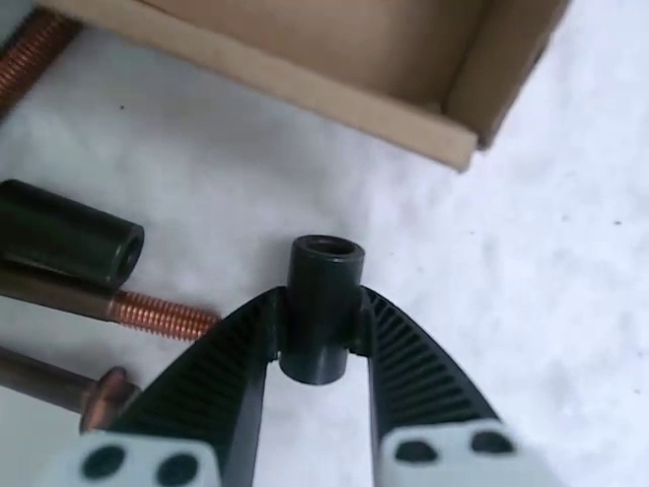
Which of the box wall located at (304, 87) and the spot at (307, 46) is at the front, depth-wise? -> The box wall located at (304, 87) is closer.
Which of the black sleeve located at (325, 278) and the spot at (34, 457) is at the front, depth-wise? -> The black sleeve located at (325, 278) is closer.
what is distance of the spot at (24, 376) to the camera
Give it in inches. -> Roughly 4.9 inches from the viewpoint.
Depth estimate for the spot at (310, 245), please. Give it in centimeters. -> Around 11.7 centimeters.
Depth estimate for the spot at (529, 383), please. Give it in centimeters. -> It's about 13.3 centimeters away.
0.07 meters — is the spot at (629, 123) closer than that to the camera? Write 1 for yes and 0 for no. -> 0
